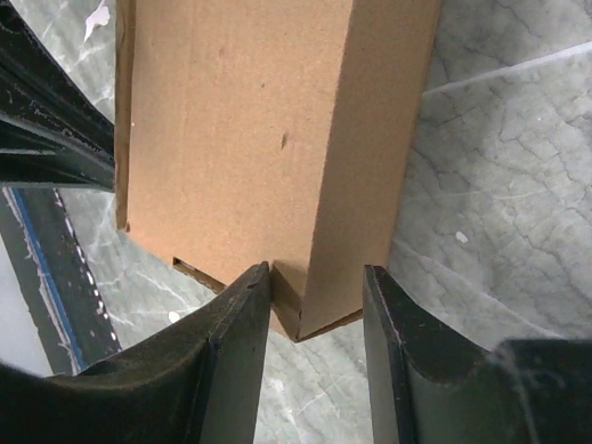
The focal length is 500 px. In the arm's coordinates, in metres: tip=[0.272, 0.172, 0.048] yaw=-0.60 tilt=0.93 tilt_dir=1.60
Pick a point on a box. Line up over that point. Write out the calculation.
Box: pixel (276, 34)
Going straight down, the gripper lands at: (318, 276)
Offset right in the picture ≈ -0.005 m
Offset up in the picture ≈ 0.069 m
Picture right, in the arm's axes = (cos(yaw), sin(yaw)) = (cos(-0.60), sin(-0.60)) = (0.825, -0.565)
Picture up, in the arm's axes = (-sin(yaw), cos(yaw)) = (0.565, 0.825)
Move = offset right × picture right + offset up × picture up = -0.005 × (0.825, -0.565) + 0.069 × (0.565, 0.825) = (0.035, 0.060) m
Target = tip + move = (0.272, 0.172) + (0.035, 0.060) = (0.307, 0.232) m
Distance to move = √(0.035² + 0.060²) = 0.069 m
Lined up before the move (within 0.02 m)? 0.069 ≥ 0.02, so no
